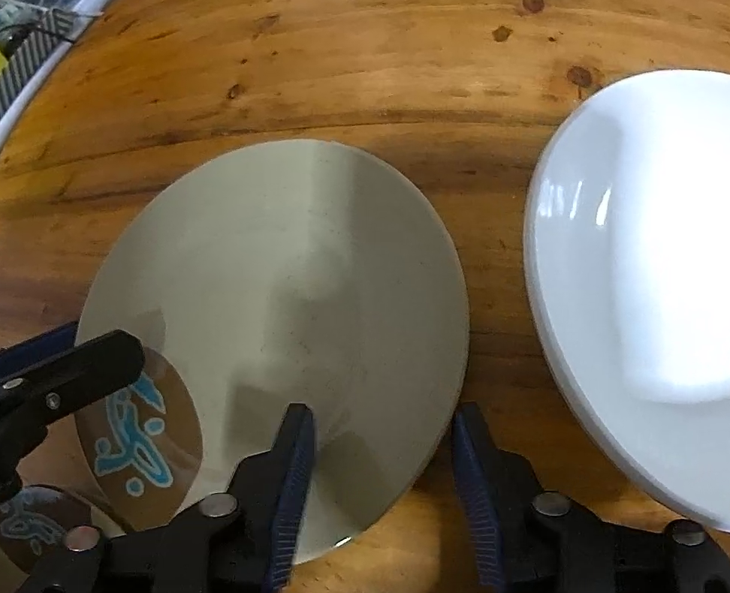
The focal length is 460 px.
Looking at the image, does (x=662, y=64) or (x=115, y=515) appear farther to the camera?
(x=662, y=64)

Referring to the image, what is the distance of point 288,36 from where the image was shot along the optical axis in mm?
235

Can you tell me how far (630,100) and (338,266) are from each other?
0.343ft

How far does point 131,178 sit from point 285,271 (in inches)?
4.91

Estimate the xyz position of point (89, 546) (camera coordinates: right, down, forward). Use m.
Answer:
(-0.049, 0.044, 0.062)

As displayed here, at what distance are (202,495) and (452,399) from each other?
0.278 feet

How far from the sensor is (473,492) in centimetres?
9.1

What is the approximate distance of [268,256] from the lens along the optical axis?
0.552ft

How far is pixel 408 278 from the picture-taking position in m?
0.140

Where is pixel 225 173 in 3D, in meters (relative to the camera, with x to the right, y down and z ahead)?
(-0.057, -0.050, 0.178)

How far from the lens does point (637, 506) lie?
10.7cm

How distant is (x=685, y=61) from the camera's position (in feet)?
0.530

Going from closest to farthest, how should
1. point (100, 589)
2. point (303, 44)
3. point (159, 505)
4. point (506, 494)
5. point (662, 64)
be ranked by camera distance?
point (100, 589) → point (506, 494) → point (159, 505) → point (662, 64) → point (303, 44)

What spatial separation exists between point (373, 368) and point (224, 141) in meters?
0.140

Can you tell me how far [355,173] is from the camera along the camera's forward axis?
158mm

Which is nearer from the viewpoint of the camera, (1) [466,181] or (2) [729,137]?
(2) [729,137]

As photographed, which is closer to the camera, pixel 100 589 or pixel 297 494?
pixel 100 589

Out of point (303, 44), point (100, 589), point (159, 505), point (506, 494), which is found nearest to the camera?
point (100, 589)

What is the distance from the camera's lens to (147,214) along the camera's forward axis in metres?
0.180

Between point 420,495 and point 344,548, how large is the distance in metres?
0.029

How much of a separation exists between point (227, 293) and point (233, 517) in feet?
0.349

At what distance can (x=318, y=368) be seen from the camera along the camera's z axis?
0.481 feet

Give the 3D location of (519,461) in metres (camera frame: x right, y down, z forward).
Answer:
(0.033, 0.036, 0.092)
